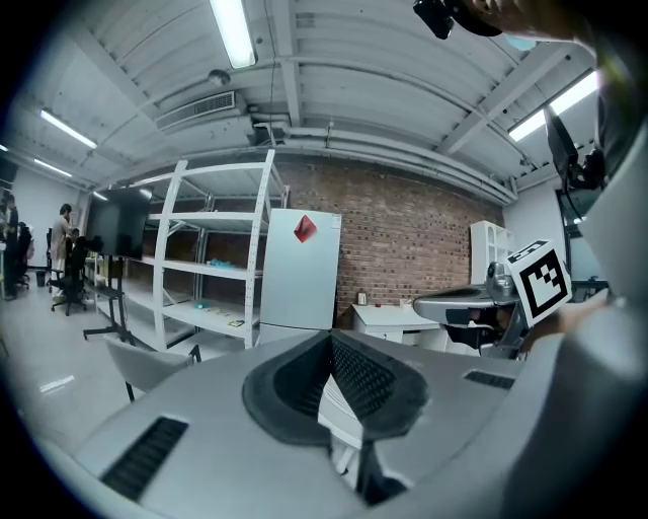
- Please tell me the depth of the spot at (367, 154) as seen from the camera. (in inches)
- Its depth is about 61.4 inches.
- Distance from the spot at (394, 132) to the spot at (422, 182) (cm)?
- 77.1 centimetres or so.
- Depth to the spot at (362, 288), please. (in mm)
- It's 1648 millimetres away.
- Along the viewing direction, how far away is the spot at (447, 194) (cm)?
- Depth: 179.1 centimetres.
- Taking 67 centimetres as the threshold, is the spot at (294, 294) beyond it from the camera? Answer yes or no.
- yes
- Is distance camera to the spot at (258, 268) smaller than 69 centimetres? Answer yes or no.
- no
